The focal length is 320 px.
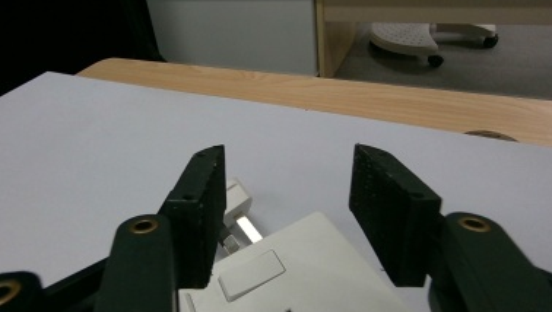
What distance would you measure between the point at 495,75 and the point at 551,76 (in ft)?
0.636

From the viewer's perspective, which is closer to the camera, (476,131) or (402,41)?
(476,131)

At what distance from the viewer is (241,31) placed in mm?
1442

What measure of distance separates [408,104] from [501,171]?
4.84 inches

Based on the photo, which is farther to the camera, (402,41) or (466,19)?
(402,41)

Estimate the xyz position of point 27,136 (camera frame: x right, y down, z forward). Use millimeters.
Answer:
(-262, -21, 320)

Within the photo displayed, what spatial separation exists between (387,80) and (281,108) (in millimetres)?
1346

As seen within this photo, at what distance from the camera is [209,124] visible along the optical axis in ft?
0.964

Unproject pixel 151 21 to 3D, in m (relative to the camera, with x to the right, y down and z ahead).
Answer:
(-0.627, -0.678, 1.547)

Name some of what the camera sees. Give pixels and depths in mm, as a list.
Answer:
- strip [297, 282]: 144 mm
- plug [240, 200]: 176 mm

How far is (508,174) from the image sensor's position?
0.210m

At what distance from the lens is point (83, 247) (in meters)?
0.202

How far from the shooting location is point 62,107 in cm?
35.9

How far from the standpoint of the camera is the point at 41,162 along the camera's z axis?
0.920ft

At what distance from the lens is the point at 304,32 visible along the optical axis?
53.57 inches

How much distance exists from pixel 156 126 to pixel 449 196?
25.1 centimetres

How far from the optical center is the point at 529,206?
0.190 metres

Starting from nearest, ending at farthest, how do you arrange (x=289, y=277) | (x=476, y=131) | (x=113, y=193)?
(x=289, y=277) → (x=113, y=193) → (x=476, y=131)
